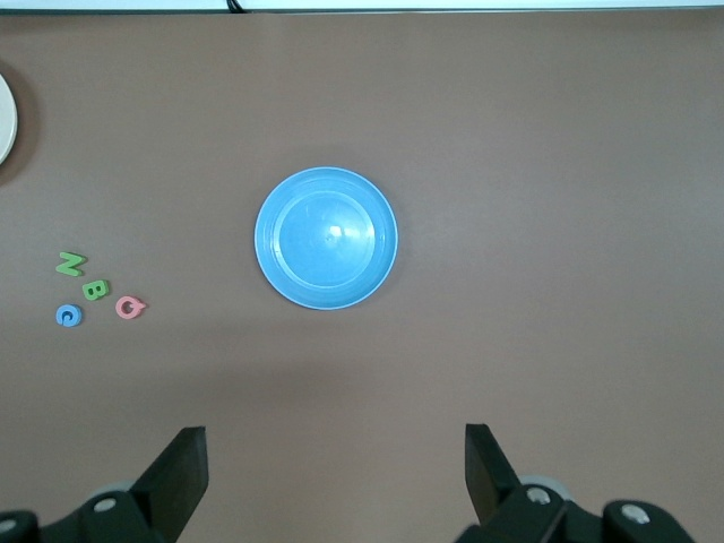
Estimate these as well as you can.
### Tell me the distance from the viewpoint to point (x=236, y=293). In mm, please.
630 mm

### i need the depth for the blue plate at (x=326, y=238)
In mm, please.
625 mm

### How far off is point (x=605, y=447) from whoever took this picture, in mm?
643 mm

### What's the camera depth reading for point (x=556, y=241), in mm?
637 mm

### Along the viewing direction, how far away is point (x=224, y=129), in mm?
626 mm

